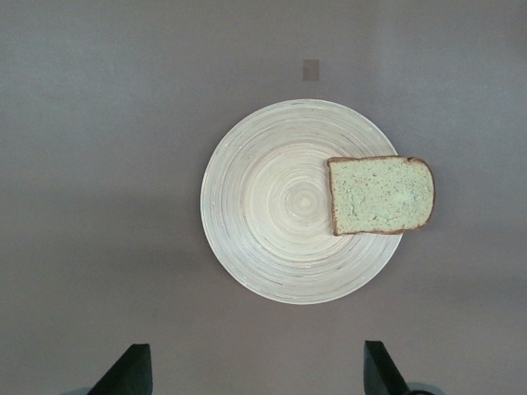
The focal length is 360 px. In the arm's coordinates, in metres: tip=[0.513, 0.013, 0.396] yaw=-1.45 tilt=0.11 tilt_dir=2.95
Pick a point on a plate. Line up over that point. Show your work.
Plate: pixel (265, 195)
Spot straight below the gripper: (284, 203)
Gap right in the image ≈ -0.029 m
Gap up in the image ≈ 0.014 m
Image right, in the arm's axes = (cos(yaw), sin(yaw)) = (cos(-1.45), sin(-1.45)) = (0.121, -0.993)
Image up, in the arm's axes = (-sin(yaw), cos(yaw)) = (0.993, 0.121)
Move = gap right × image right + gap up × image up = -0.029 × (0.121, -0.993) + 0.014 × (0.993, 0.121) = (0.010, 0.030) m
Goal = tip + move = (0.513, 0.013) + (0.010, 0.030) = (0.523, 0.043) m
Length of the move = √(0.010² + 0.030²) = 0.032 m
Lined up before moving (within 0.02 m)? 0.032 ≥ 0.02, so no
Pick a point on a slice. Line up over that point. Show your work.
Slice: pixel (383, 195)
Spot straight below the gripper: (284, 203)
Gap right in the image ≈ 0.141 m
Gap up in the image ≈ 0.017 m
Image right, in the arm's axes = (cos(yaw), sin(yaw)) = (cos(-1.45), sin(-1.45)) = (0.121, -0.993)
Image up, in the arm's axes = (-sin(yaw), cos(yaw)) = (0.993, 0.121)
Move = gap right × image right + gap up × image up = 0.141 × (0.121, -0.993) + 0.017 × (0.993, 0.121) = (0.034, -0.138) m
Goal = tip + move = (0.513, 0.013) + (0.034, -0.138) = (0.547, -0.125) m
Length of the move = √(0.034² + (-0.138)²) = 0.142 m
Lined up before moving (within 0.02 m)? 0.142 ≥ 0.02, so no
